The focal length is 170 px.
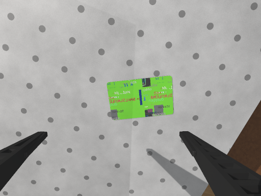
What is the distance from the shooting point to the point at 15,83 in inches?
8.96

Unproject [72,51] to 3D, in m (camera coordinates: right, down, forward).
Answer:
(-0.073, -0.059, 0.216)

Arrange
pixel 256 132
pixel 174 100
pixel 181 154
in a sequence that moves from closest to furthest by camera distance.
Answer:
pixel 174 100, pixel 181 154, pixel 256 132

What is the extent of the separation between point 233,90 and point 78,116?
214mm

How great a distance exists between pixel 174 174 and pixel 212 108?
11.9 cm

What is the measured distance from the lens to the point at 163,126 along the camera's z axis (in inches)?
9.66

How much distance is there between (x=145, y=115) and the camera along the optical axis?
0.239 metres

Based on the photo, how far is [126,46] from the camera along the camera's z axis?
0.215m

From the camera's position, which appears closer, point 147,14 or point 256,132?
point 147,14

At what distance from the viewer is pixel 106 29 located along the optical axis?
0.686 ft

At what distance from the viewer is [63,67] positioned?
222mm

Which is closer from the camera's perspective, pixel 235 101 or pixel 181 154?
pixel 235 101

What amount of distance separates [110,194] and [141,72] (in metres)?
0.201

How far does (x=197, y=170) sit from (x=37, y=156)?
245 millimetres

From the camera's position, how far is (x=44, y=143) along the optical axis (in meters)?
0.253

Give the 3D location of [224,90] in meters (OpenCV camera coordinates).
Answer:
(0.125, -0.009, 0.231)

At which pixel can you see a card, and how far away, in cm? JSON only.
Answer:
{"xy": [140, 97], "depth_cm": 23.2}

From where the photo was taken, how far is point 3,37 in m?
0.212
